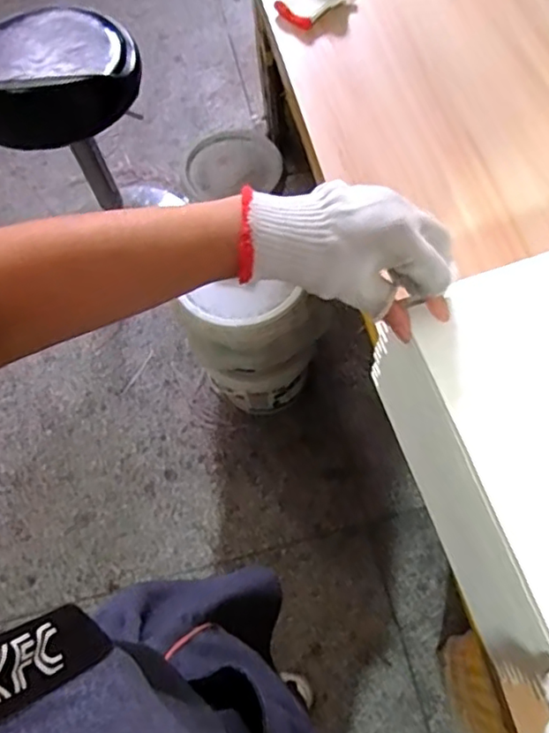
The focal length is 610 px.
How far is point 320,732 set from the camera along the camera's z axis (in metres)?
1.162

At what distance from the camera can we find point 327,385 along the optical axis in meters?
1.450

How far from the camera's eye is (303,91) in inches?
29.80

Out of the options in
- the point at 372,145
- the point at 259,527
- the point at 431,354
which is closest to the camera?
the point at 431,354

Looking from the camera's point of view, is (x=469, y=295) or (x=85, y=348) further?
(x=85, y=348)

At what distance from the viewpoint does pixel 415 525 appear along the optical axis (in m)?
1.324

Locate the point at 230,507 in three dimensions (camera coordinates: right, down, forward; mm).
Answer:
(-94, 310, 1365)

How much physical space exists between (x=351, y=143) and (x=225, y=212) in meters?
0.406

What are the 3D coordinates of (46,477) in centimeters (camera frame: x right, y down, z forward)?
(-50.9, 24.8, 141.7)

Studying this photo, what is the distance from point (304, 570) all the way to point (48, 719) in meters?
1.124

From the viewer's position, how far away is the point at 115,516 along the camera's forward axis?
4.523 ft

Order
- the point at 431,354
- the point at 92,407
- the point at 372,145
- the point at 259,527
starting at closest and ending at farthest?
1. the point at 431,354
2. the point at 372,145
3. the point at 259,527
4. the point at 92,407

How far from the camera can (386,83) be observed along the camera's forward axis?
0.745m

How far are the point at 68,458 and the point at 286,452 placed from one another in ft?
1.629

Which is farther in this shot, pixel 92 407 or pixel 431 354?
pixel 92 407

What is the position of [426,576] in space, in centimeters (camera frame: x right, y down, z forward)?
(32.1, 44.0, 127.5)

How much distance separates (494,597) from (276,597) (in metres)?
0.313

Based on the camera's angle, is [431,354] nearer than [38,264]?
No

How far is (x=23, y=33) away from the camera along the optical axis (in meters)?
1.205

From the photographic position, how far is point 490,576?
505 millimetres

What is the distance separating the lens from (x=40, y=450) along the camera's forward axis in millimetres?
1439

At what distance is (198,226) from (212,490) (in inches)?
42.40

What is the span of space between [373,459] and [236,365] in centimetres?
42.6
